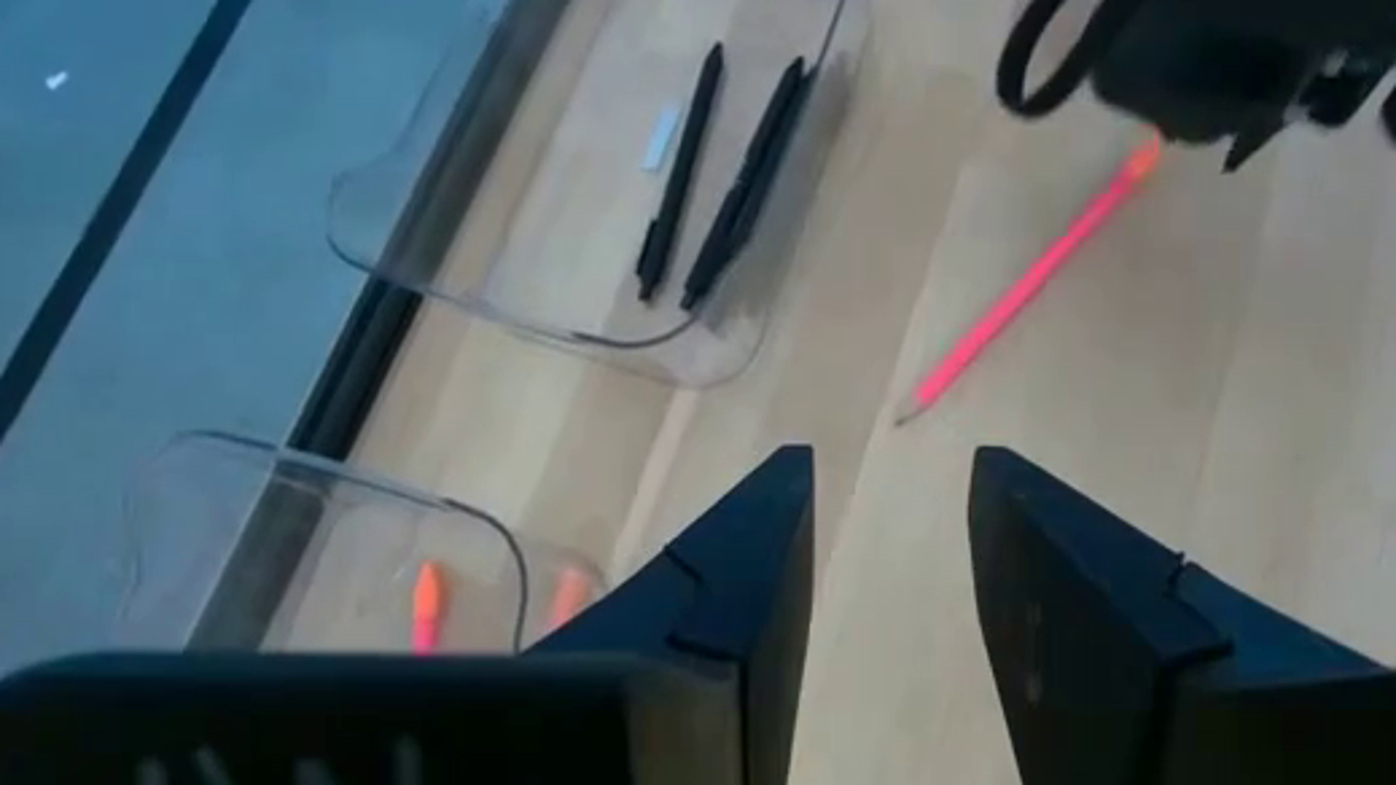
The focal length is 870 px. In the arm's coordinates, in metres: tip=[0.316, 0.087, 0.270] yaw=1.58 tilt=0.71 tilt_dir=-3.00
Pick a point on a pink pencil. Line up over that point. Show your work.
Pink pencil: at (1141, 162)
Going straight down, the gripper lands at: (922, 616)
Gap right in the image ≈ 0.114 m
Gap up in the image ≈ 0.206 m
Image right, in the arm's axes = (cos(yaw), sin(yaw)) = (cos(1.58), sin(1.58)) = (-0.009, 1.000)
Image up, in the arm's axes = (-sin(yaw), cos(yaw)) = (-1.000, -0.009)
Move = gap right × image right + gap up × image up = 0.114 × (-0.009, 1.000) + 0.206 × (-1.000, -0.009) = (-0.207, 0.112) m
New position = tip + move = (0.316, 0.087) + (-0.207, 0.112) = (0.109, 0.199) m
Length of the move = √((-0.207)² + 0.112²) = 0.235 m
Already lined up (within 0.02 m)? 0.235 ≥ 0.02, so no
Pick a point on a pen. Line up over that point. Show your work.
Pen: at (663, 229)
Going straight down, the gripper lands at: (922, 616)
Gap right in the image ≈ -0.121 m
Gap up in the image ≈ 0.185 m
Image right, in the arm's axes = (cos(yaw), sin(yaw)) = (cos(1.58), sin(1.58)) = (-0.009, 1.000)
Image up, in the arm's axes = (-sin(yaw), cos(yaw)) = (-1.000, -0.009)
Move = gap right × image right + gap up × image up = -0.121 × (-0.009, 1.000) + 0.185 × (-1.000, -0.009) = (-0.184, -0.123) m
New position = tip + move = (0.316, 0.087) + (-0.184, -0.123) = (0.132, -0.036) m
Length of the move = √((-0.184)² + (-0.123)²) = 0.221 m
Already lined up (within 0.02 m)? 0.221 ≥ 0.02, so no
